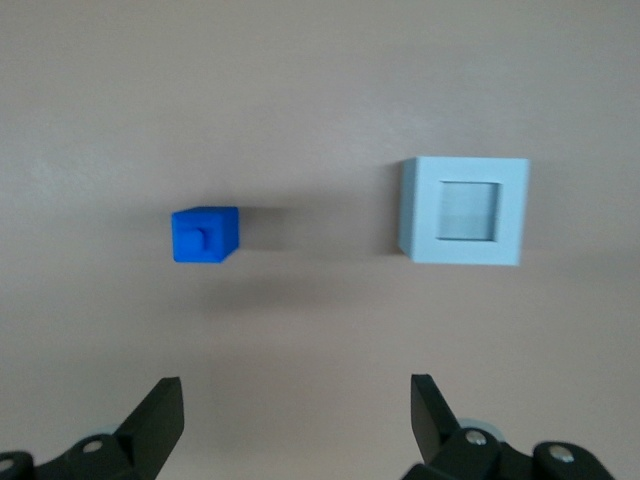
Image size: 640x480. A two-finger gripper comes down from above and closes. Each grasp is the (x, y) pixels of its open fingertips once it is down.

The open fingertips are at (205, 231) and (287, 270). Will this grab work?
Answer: No

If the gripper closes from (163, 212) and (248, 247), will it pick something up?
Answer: Yes

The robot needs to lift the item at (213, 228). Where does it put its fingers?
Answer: [[162, 237], [248, 236]]

